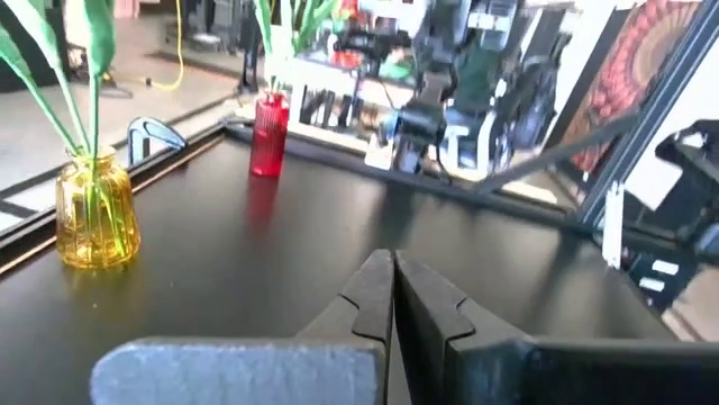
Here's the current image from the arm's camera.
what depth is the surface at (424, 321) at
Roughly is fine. 7 centimetres from the camera.
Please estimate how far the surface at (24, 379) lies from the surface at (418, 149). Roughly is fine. ~59 centimetres
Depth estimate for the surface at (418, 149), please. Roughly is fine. Looks like 68 centimetres.
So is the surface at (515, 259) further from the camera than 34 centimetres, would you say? Yes.
